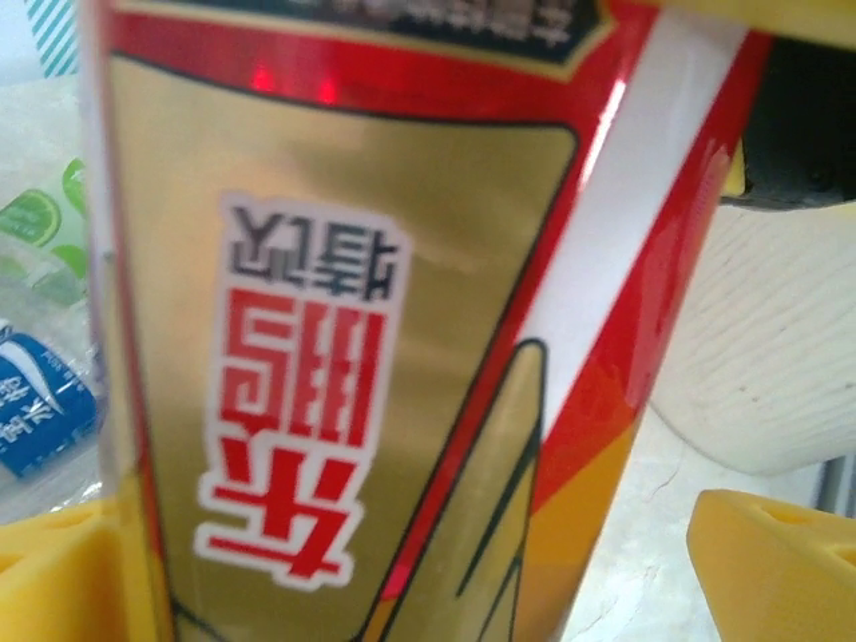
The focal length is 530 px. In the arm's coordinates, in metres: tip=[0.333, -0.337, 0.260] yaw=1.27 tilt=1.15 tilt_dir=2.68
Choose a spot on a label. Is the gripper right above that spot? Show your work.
Label: at (46, 401)
Going straight down, the gripper lands: below the picture
Gap right in the picture: about -0.126 m
Gap up in the picture: about 0.093 m
Picture right, in the arm's axes = (cos(yaw), sin(yaw)) = (cos(1.27), sin(1.27)) = (0.296, 0.955)
Picture up, in the arm's axes = (-sin(yaw), cos(yaw)) = (-0.955, 0.296)
Move = gap right * picture right + gap up * picture up = -0.126 * (0.296, 0.955) + 0.093 * (-0.955, 0.296) = (-0.126, -0.093) m
Goal = tip + move = (0.333, -0.337) + (-0.126, -0.093) = (0.207, -0.430) m
Distance to move = sqrt((-0.126)^2 + (-0.093)^2) = 0.157 m
Lined up (within 0.02 m)? 0.157 >= 0.02, so no
